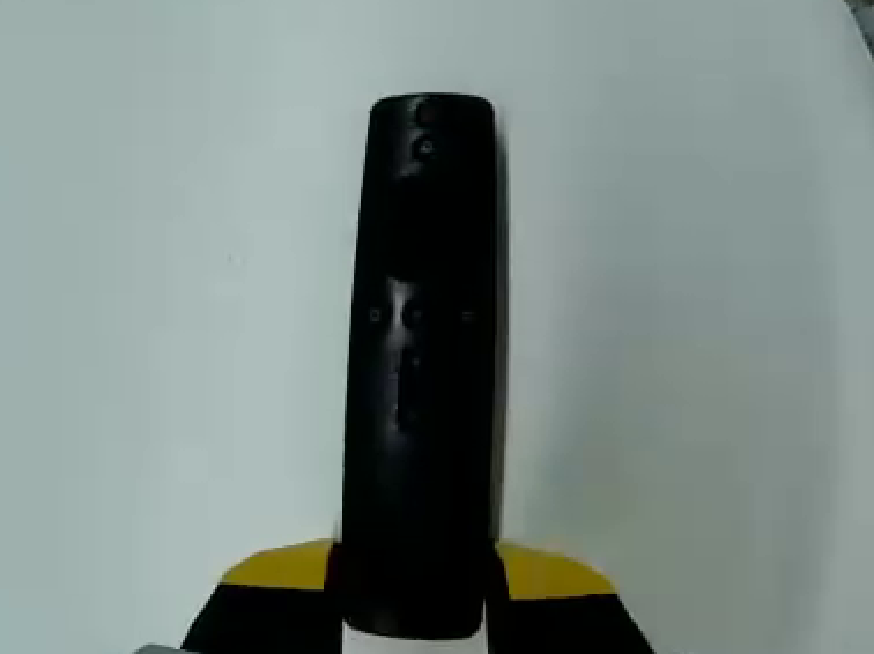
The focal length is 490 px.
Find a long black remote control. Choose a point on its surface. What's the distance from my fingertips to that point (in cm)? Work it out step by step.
Where the fingertips would meet: at (413, 489), depth ≈ 12.4 cm
Long black remote control: at (415, 555), depth ≈ 10.3 cm
Forward = object depth − fingertip depth = 10.3 − 12.4 = -2.1 cm
Right of the fingertips ≈ 0.1 cm
Down from the fingertips ≈ 0.9 cm
Total distance = √(forward² + right² + down²) = √((-2.1)² + 0.1² + 0.9²) = 2.3 cm
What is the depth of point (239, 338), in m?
0.140
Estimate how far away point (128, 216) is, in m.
0.151
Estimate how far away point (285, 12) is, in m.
0.166
